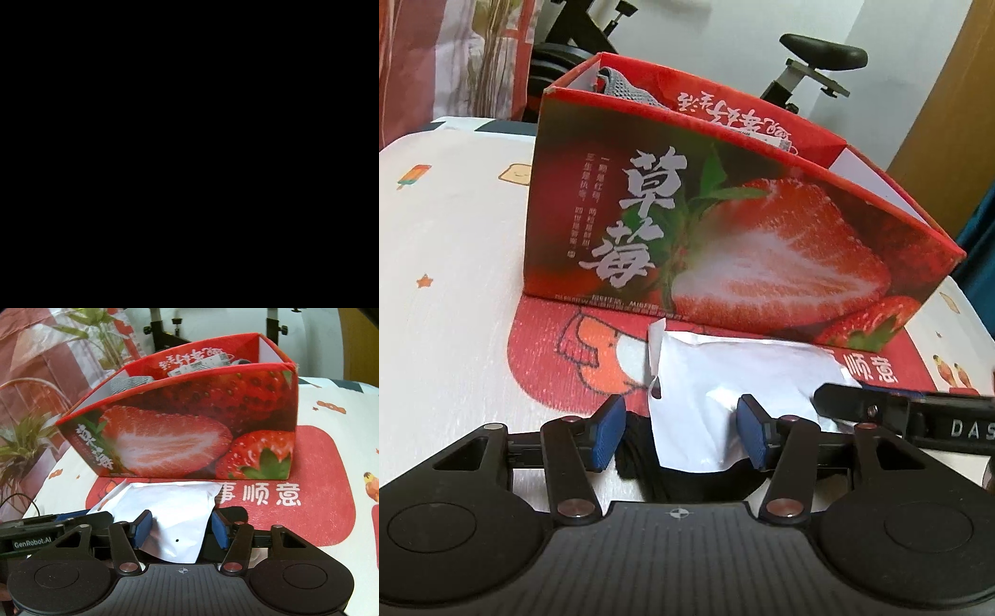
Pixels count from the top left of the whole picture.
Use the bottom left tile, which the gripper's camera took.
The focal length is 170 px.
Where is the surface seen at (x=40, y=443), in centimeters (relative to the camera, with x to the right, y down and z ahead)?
(-39.7, -8.8, 37.7)

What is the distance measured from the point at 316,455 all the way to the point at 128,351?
0.805m

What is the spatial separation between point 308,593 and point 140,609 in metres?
0.052

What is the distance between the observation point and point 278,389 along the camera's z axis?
0.102 metres

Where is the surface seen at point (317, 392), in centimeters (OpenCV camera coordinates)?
(28.4, -17.0, 25.6)

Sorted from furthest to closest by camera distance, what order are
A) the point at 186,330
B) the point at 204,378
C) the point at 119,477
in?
1. the point at 186,330
2. the point at 119,477
3. the point at 204,378

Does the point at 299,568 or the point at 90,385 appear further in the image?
the point at 90,385

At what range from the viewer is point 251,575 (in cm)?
5.0

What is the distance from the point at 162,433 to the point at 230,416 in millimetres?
70

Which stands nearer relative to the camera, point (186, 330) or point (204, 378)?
point (204, 378)

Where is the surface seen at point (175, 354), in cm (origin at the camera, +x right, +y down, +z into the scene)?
(-1.1, -23.7, 29.3)

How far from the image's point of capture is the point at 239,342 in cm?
23.9

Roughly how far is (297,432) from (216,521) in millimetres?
195

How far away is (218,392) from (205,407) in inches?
0.73

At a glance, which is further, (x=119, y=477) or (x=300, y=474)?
(x=119, y=477)

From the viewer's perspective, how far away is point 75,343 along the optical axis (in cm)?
40.6

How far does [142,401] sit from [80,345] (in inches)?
22.64

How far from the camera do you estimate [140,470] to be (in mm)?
240

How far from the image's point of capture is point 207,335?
2.813 ft

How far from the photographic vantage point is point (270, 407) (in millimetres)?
117

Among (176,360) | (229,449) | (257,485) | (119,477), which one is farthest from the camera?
(176,360)

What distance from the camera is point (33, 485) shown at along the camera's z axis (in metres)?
0.364

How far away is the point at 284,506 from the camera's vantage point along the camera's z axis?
6.17 inches
